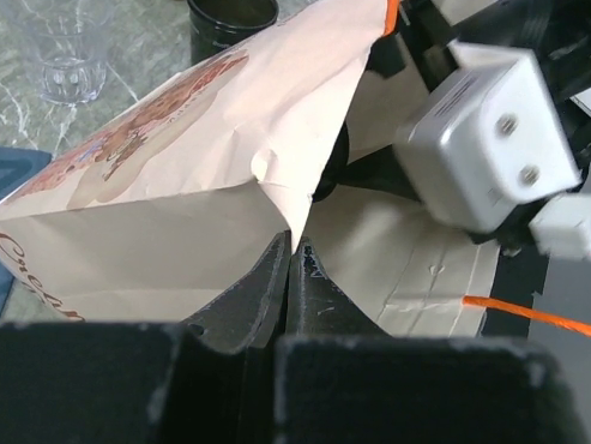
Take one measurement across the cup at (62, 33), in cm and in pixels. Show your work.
Real span ≈ 10.7 cm
Edges: (22, 50), (112, 14)
Span in pixels = √((112 - 22)² + (50 - 14)²) = 97 px
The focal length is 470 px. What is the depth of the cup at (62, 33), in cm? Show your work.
Depth = focal length · real span / span in pixels = 470 · 10.7 / 97 = 51.8 cm
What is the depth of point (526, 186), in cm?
14.7
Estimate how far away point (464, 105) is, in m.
0.140
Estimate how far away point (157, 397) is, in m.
0.033
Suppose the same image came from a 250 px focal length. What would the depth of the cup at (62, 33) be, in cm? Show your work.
Depth = focal length · real span / span in pixels = 250 · 10.7 / 97 = 27.6 cm
